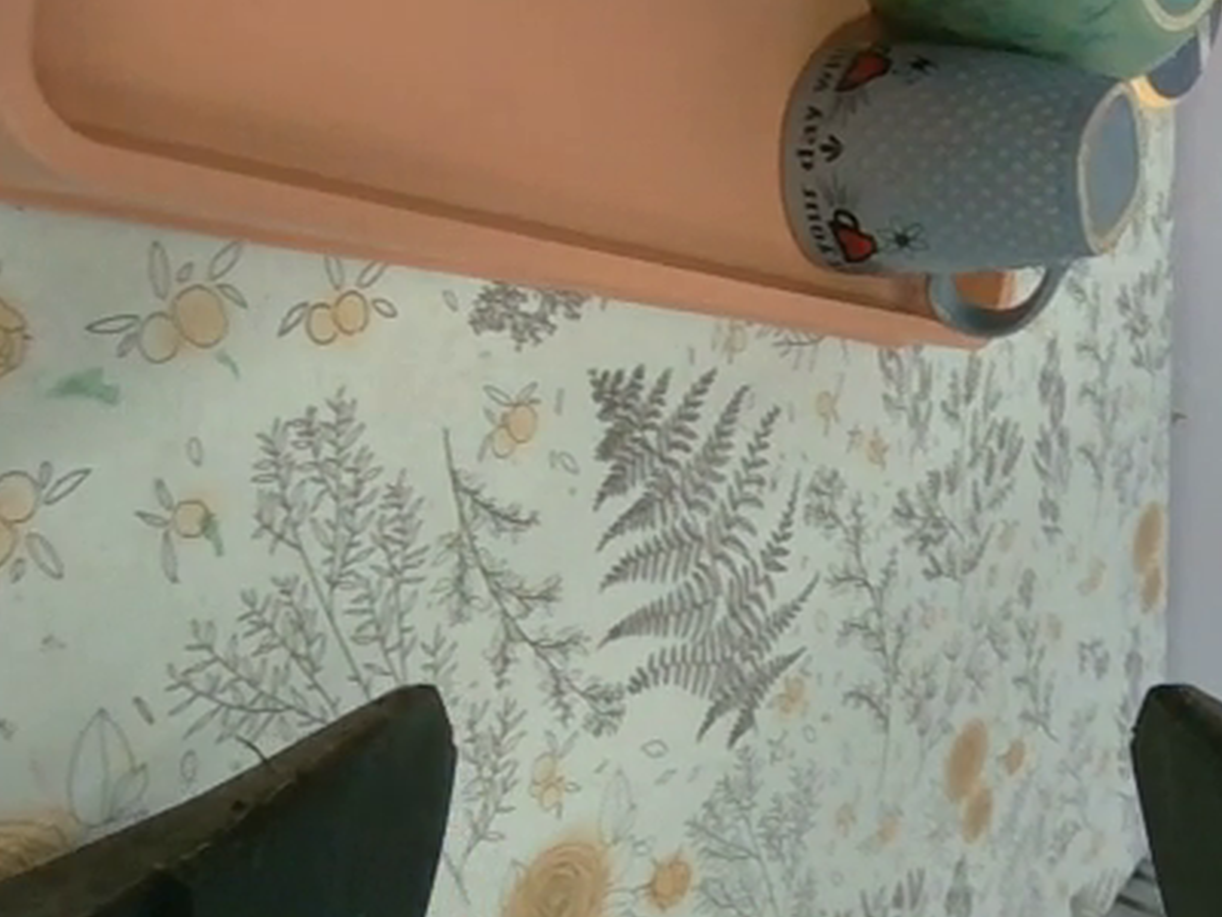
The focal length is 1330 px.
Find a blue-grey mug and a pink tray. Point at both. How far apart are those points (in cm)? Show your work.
Blue-grey mug: at (960, 145), depth ≈ 35.5 cm
Pink tray: at (410, 32), depth ≈ 27.9 cm
Difference in the image plane ≈ 12.6 cm
Depth difference = 35.5 − 27.9 = 7.6 cm
Total distance = √(difference in the image plane² + depth difference²) = √(12.6² + 7.6²) = 14.7 cm
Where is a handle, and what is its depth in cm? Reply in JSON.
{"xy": [988, 322], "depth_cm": 44.4}
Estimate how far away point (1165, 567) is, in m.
0.784
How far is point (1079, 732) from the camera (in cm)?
73.4
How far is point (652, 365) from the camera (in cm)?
38.8
